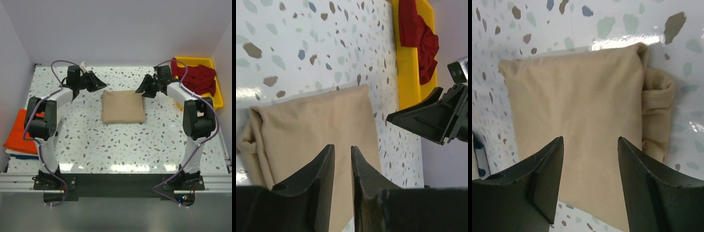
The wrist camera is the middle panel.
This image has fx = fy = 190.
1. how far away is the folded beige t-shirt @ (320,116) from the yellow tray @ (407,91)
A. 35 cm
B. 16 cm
A
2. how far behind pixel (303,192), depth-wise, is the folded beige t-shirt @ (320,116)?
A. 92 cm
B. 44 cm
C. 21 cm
C
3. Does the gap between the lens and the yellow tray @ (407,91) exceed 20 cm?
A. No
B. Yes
B
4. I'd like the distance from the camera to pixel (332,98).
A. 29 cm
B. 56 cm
A
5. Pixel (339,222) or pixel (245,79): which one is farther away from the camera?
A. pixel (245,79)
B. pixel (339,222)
B
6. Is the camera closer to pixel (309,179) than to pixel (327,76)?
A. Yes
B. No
A
